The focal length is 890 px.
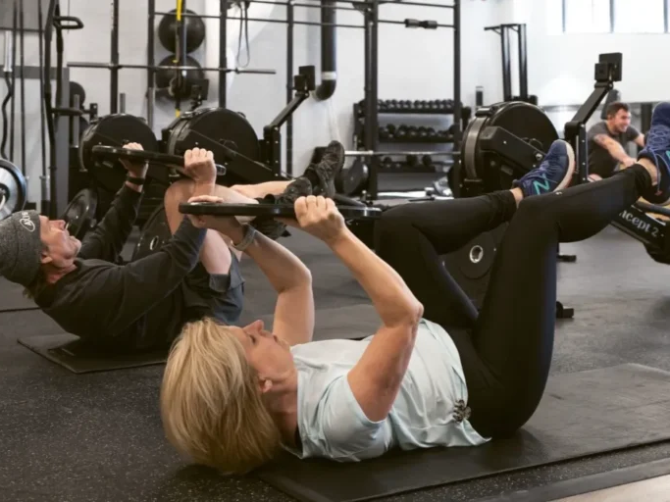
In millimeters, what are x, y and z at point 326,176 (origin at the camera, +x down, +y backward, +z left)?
(-346, -4133, 41)

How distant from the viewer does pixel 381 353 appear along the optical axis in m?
1.65

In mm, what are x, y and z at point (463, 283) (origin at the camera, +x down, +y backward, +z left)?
(138, -3734, -541)

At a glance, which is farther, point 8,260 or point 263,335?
point 8,260

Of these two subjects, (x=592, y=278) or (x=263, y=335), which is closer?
(x=263, y=335)

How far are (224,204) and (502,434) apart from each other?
0.83 m

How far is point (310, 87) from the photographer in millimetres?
5636

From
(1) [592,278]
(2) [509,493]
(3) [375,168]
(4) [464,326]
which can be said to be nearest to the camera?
(2) [509,493]

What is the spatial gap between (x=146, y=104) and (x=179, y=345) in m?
7.24

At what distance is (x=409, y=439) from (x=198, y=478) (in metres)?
0.45

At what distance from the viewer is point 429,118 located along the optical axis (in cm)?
1021

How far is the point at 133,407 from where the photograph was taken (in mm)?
2446

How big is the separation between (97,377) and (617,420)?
156cm

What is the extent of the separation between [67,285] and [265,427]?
1112 millimetres

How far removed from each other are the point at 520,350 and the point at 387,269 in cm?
40

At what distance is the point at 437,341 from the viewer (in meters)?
1.91

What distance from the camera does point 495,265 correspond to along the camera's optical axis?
1.92 meters

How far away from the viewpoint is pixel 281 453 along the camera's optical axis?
1951mm

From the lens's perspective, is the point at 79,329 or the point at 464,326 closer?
the point at 464,326

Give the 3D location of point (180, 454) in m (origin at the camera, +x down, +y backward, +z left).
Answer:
(0.46, -2.01, 0.35)

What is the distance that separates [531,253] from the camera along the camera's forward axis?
187 cm

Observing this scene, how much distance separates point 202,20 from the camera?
8536 millimetres

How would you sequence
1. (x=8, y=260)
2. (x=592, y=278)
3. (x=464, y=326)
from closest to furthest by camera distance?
(x=464, y=326), (x=8, y=260), (x=592, y=278)
